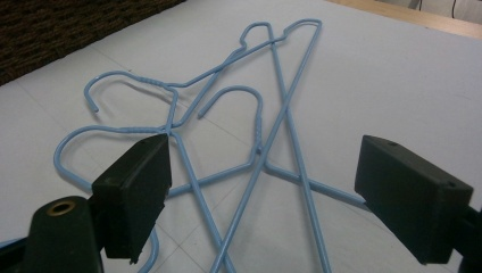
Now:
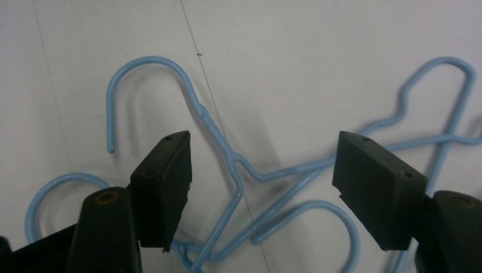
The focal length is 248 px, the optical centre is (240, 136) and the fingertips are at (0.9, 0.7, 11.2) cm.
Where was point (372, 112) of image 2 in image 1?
[231, 50]
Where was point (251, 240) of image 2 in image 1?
[197, 117]
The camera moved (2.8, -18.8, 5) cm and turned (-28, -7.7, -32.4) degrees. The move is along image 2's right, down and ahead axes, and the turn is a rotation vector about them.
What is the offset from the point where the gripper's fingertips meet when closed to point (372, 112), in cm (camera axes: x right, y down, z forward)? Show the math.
In image 1: (231, 50)
Lens distortion: small
With the camera's turn undone = (231, 50) rotated by (28, 7.7, 32.4) degrees = (376, -102)
Disparity in y = -102 - 112 = -214 px
Pixels from centre = -102 - 136 = -238 px
Depth = (focal length × move down - pixels from centre × move ahead) / disparity = (248 × (-18.8) - (-238) × 5) / (-214) = (-4662.4 - (-1190)) / (-214) = -3472.4 / (-214) = 16.2 cm
Right of the camera = (x - centre x) × depth / focal length = (372 - 240) × 16.2 / 248 = 8.6 cm
Down from the camera = (y - centre y) × depth / focal length = (112 - 136) × 16.2 / 248 = -1.6 cm
From the fingertips = (right, down, depth) - fingertips = (8.6, -1.6, 16.2) - (0.9, 0.7, 11.2) = (7.7, -2.3, 5.0) cm
Between the fingers? no
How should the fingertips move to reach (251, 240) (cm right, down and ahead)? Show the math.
In image 1: (197, 117)
Lens distortion: small
With the camera's turn undone = (197, 117) rotated by (28, 7.7, 32.4) degrees = (283, -29)
Disparity in y = -29 - 240 = -269 px
Pixels from centre = -29 - 136 = -165 px
Depth = (focal length × move down - pixels from centre × move ahead) / disparity = (248 × (-18.8) - (-165) × 5) / (-269) = (-4662.4 - (-825)) / (-269) = -3837.4 / (-269) = 14.3 cm
Right of the camera = (x - centre x) × depth / focal length = (251 - 240) × 14.3 / 248 = 0.6 cm
Down from the camera = (y - centre y) × depth / focal length = (240 - 136) × 14.3 / 248 = 6.0 cm
From the fingertips = (right, down, depth) - fingertips = (0.6, 6.0, 14.3) - (0.9, 0.7, 11.2) = (-0.3, 5.3, 3.1) cm
Between the fingers? no
